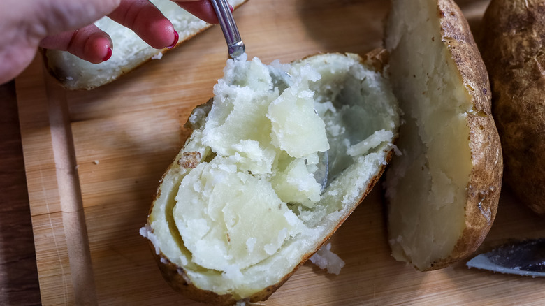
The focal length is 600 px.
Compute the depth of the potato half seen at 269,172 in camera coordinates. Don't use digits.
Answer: twenty-three centimetres
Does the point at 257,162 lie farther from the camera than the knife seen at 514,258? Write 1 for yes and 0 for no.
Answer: 0
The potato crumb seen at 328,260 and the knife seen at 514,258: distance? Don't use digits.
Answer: eight centimetres
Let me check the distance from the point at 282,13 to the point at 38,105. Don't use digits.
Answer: twelve centimetres
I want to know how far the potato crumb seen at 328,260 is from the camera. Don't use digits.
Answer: twenty-six centimetres
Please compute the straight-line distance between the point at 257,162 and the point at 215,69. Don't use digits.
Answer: eight centimetres
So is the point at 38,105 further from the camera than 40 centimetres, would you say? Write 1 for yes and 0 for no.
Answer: 0
